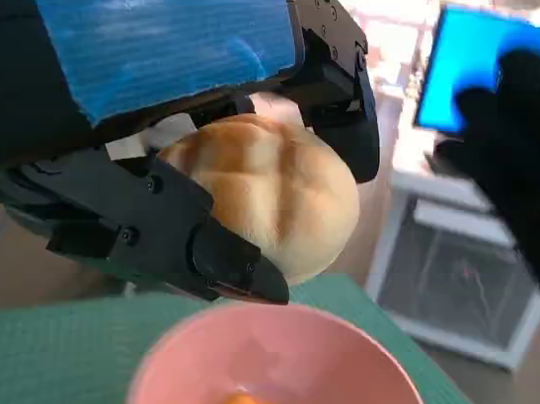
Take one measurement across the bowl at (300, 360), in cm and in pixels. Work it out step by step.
True span ≈ 19.0 cm
Edges: (144, 359), (393, 359)
Span in the image = 393 - 144 = 249 px
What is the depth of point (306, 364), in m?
0.336
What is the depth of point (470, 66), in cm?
100.6
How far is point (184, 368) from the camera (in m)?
0.282
